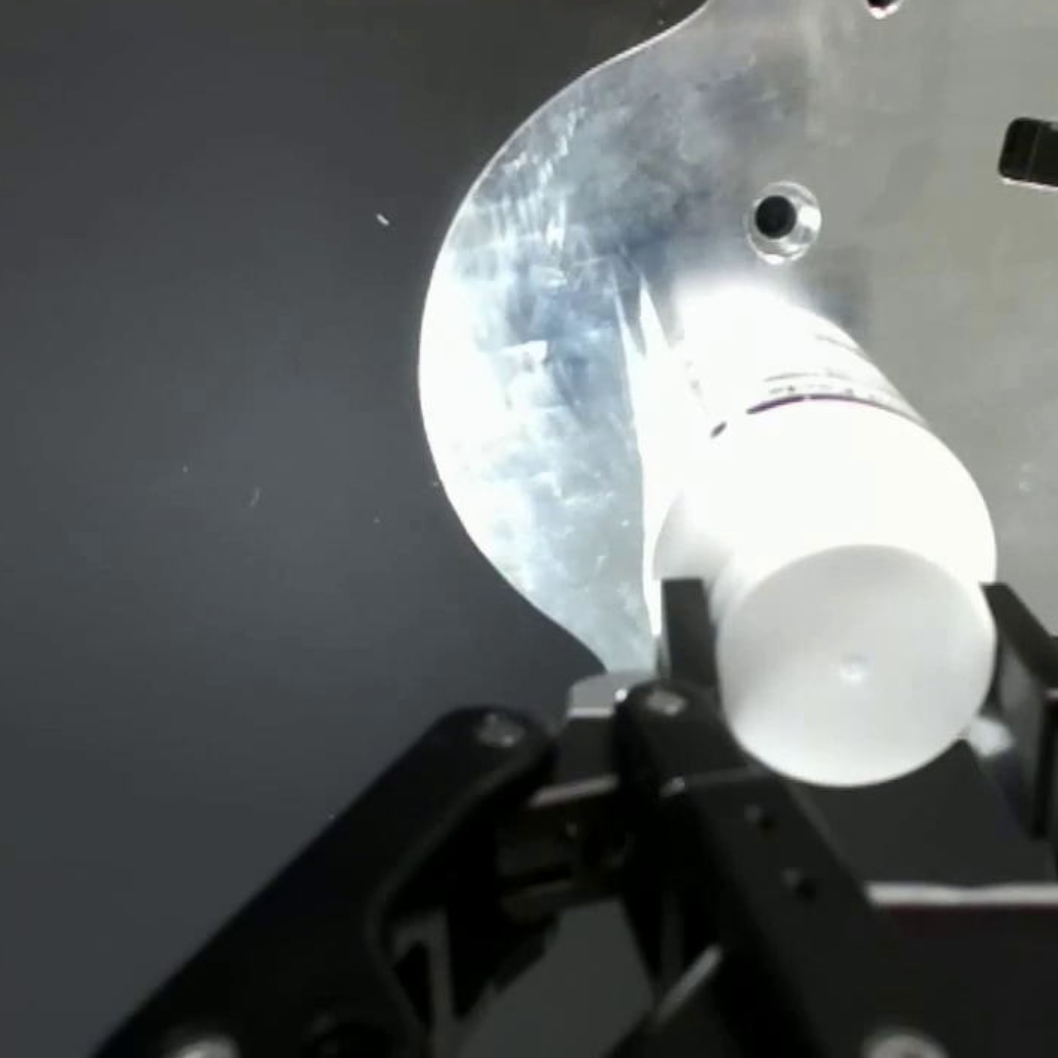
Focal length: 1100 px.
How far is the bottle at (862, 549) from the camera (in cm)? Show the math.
Real size ≈ 5.1 cm
Endpoints: (665, 514), (996, 574)
Apparent size = √((996 - 665)² + (574 - 514)²) = 336 px
Depth = focal length × real size / apparent size = 1100 × 5.1 / 336 = 16.7 cm
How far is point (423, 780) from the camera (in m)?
0.108
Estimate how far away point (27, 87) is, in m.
0.228
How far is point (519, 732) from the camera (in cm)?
11.7
